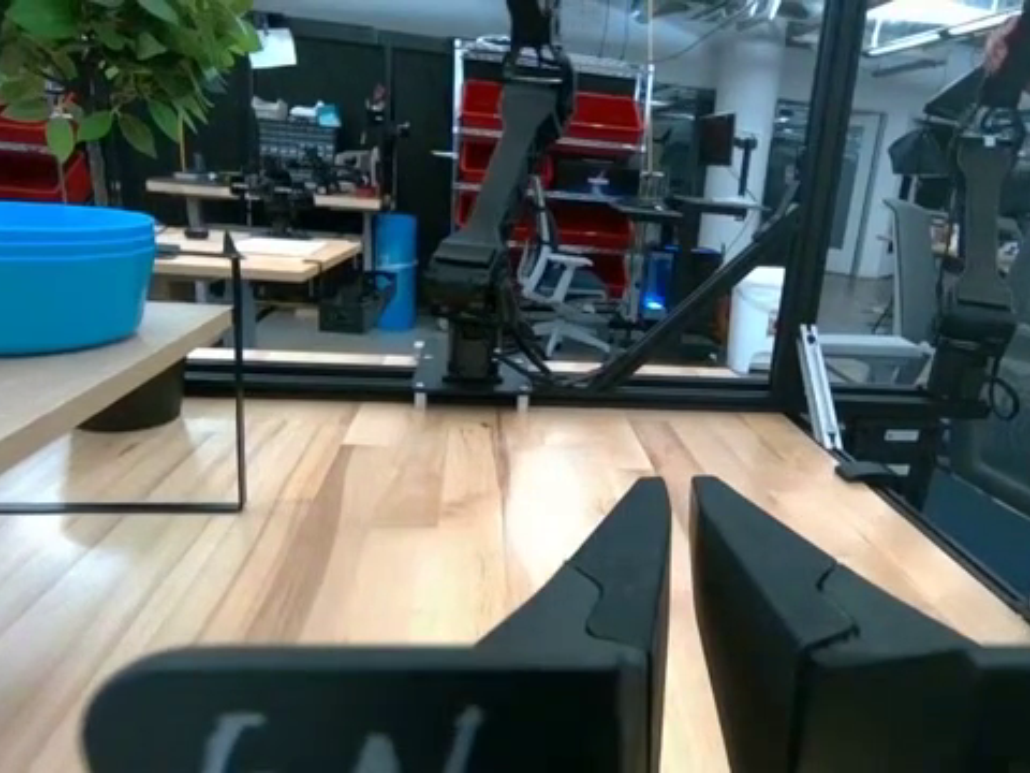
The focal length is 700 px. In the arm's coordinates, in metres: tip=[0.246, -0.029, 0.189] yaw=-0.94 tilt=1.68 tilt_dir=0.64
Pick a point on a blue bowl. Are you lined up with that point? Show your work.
Blue bowl: pixel (16, 308)
Going straight down, the gripper lands: below the image
Offset right in the image ≈ -0.278 m
Offset up in the image ≈ 0.203 m
Image right, in the arm's axes = (cos(yaw), sin(yaw)) = (cos(-0.94), sin(-0.94)) = (0.590, -0.808)
Image up, in the arm's axes = (-sin(yaw), cos(yaw)) = (0.808, 0.590)
Move = offset right * image right + offset up * image up = -0.278 * (0.590, -0.808) + 0.203 * (0.808, 0.590) = (0.000, 0.344) m
Goal = tip + move = (0.246, -0.029) + (0.000, 0.344) = (0.246, 0.315) m
Distance to move = sqrt(0.000^2 + 0.344^2) = 0.344 m
Lined up (within 0.02 m)? 0.344 >= 0.02, so no
